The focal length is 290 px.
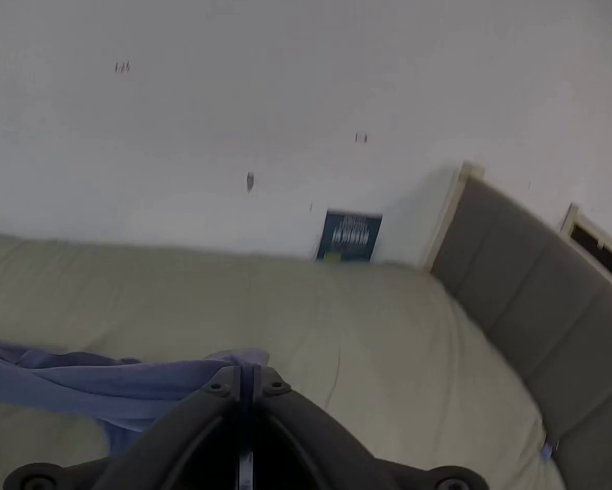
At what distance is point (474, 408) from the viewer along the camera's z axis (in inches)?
16.77

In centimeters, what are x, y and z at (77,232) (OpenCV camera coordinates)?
(-67.3, -4.0, 68.5)

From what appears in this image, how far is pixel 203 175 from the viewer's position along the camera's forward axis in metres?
0.701

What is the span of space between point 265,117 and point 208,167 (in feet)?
0.626

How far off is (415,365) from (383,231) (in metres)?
0.466

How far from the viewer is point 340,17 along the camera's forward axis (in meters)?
0.566

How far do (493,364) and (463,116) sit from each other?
0.659m

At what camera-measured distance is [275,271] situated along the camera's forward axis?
0.722m

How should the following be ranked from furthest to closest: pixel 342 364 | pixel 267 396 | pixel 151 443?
pixel 342 364 → pixel 267 396 → pixel 151 443

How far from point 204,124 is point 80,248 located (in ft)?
1.532

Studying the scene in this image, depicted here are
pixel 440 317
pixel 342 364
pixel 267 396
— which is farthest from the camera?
pixel 440 317

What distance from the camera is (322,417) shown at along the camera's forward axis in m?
0.074

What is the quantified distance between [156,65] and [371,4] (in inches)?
21.40

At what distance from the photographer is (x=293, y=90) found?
64.2 centimetres

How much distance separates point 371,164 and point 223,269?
0.480m

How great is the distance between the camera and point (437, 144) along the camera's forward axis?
780mm

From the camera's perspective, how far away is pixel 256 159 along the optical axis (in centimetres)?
71.1

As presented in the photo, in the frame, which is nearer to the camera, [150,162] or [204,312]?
[204,312]

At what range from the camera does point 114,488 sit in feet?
0.120

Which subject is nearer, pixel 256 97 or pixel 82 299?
pixel 82 299

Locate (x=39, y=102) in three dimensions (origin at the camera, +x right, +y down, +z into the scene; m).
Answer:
(-0.676, -0.389, 0.483)

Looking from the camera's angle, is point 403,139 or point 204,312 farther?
point 403,139

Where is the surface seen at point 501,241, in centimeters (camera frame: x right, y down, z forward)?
(46.7, -0.9, 60.5)
